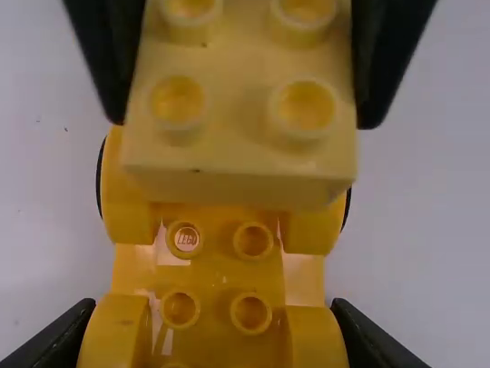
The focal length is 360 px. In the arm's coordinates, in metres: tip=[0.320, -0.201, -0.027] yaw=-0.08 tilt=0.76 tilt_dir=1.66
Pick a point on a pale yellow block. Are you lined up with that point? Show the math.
Pale yellow block: pixel (240, 107)
Spot straight below the gripper: (209, 320)
Error right in the picture ≈ 0.012 m
Error up in the picture ≈ 0.032 m
Picture right, in the arm's axes = (cos(yaw), sin(yaw)) = (cos(-0.08), sin(-0.08)) = (0.997, -0.080)
Picture up, in the arm's axes = (-sin(yaw), cos(yaw)) = (0.080, 0.997)
Move = error right * picture right + error up * picture up = 0.012 * (0.997, -0.080) + 0.032 * (0.080, 0.997) = (0.015, 0.031) m
Target = tip + move = (0.320, -0.201) + (0.015, 0.031) = (0.335, -0.170) m
Distance to move = sqrt(0.015^2 + 0.031^2) = 0.034 m
Lined up (within 0.02 m)? 0.034 >= 0.02, so no
